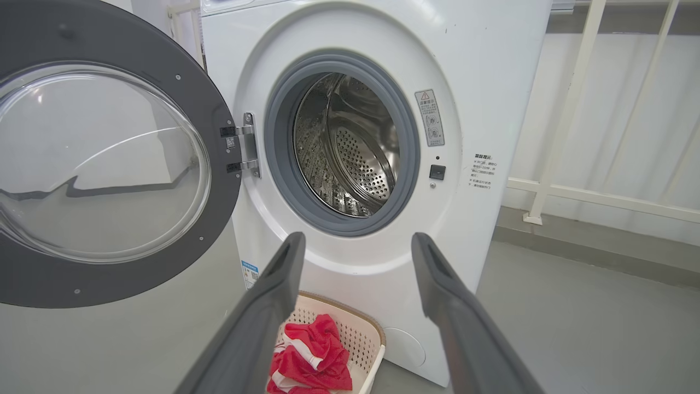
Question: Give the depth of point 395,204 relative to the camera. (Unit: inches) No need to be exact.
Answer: I'd estimate 19in.

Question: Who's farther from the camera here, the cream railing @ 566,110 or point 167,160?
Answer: It's the cream railing @ 566,110.

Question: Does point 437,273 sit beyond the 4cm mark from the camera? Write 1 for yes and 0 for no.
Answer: 1

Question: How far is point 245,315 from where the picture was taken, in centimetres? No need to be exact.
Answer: 7cm.

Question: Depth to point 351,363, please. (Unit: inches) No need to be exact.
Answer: Its depth is about 24in.

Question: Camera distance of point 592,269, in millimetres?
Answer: Looks like 982mm.

